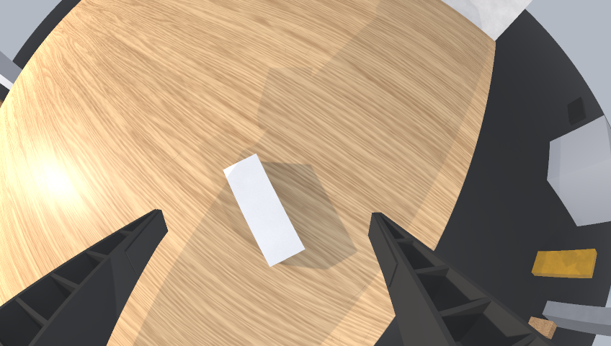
Of point (196, 84) and the block at (263, 210), the one nearer the lens is the block at (263, 210).
Point (486, 134) is at a depth of 118.4 cm.
Along the camera's viewing axis, point (428, 132) is 22.6 cm out.
